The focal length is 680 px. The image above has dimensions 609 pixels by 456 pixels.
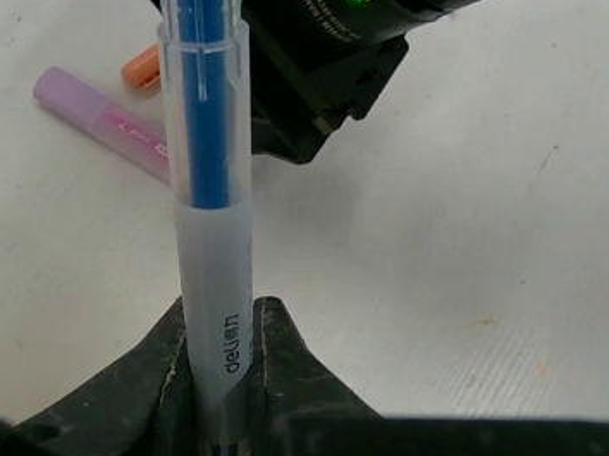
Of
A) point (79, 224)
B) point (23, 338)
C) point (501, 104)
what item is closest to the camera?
point (23, 338)

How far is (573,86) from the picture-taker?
1.439 ft

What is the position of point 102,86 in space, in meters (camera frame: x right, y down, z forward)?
(-0.125, -0.087, 0.411)

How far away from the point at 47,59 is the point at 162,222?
0.133 m

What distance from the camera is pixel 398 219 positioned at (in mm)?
399

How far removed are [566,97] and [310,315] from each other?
0.216 m

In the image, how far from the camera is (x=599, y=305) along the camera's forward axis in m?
0.392

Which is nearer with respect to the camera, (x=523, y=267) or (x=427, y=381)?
(x=427, y=381)

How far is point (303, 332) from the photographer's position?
0.373m

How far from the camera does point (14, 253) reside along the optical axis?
373 mm

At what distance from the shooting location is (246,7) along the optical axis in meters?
0.254

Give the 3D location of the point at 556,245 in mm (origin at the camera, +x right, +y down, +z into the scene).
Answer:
(146, 10, 402)

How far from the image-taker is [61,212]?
0.383 m

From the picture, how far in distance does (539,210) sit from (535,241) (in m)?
0.020

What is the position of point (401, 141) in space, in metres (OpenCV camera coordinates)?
(0.058, -0.052, 0.416)

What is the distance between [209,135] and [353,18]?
0.176 m

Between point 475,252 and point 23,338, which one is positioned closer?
point 23,338

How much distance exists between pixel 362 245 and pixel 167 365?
0.298 metres

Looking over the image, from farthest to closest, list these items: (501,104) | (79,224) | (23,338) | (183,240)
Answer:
(501,104), (79,224), (23,338), (183,240)

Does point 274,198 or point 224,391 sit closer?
point 224,391

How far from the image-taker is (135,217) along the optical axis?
0.386 m

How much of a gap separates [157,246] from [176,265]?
1.6cm

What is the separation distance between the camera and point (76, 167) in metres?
0.393
